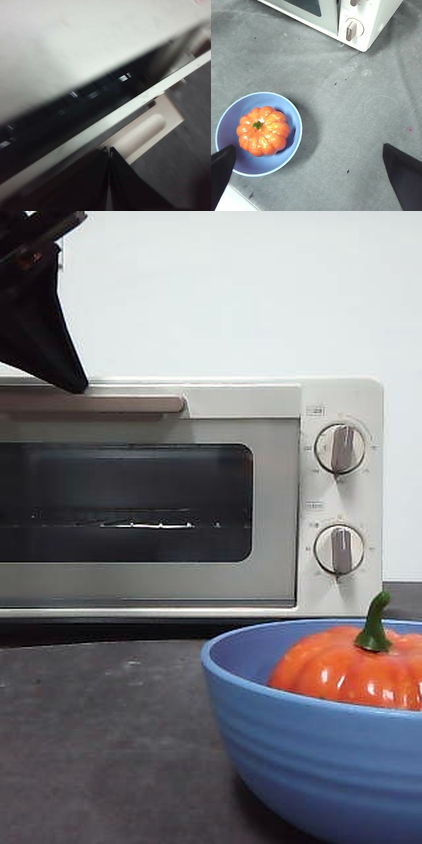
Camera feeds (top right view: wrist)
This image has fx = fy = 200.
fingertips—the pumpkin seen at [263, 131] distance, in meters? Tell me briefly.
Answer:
0.204 m.
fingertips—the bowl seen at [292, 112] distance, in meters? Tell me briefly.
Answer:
0.223 m.
